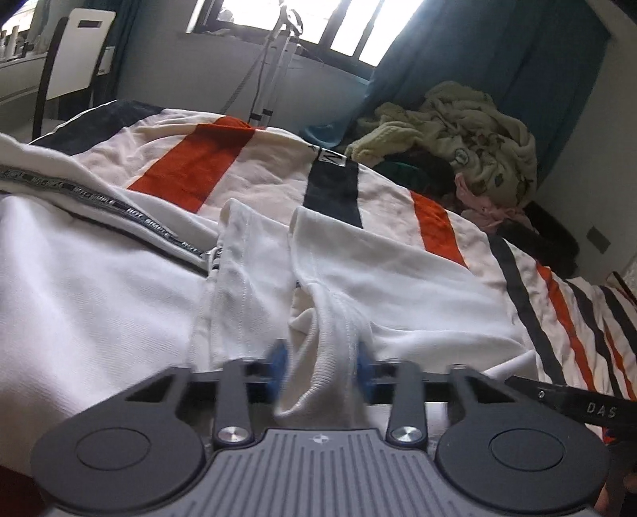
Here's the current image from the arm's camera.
So how far away from us is pixel [122, 148] in this picture?
A) 2.0 feet
B) 1.1 feet
=> B) 1.1 feet
the camera and pixel [362, 163] more than 2.3 feet apart?
A) Yes
B) No
=> A) Yes
How far back from the lens is pixel [406, 135]?
A) 4.2 feet
B) 2.1 feet
=> A) 4.2 feet
How far back from pixel [360, 185] is pixel [553, 208] along the optical axis?
A) 1.0 feet
B) 3.7 feet
C) 1.6 feet
D) 2.4 feet
=> B) 3.7 feet
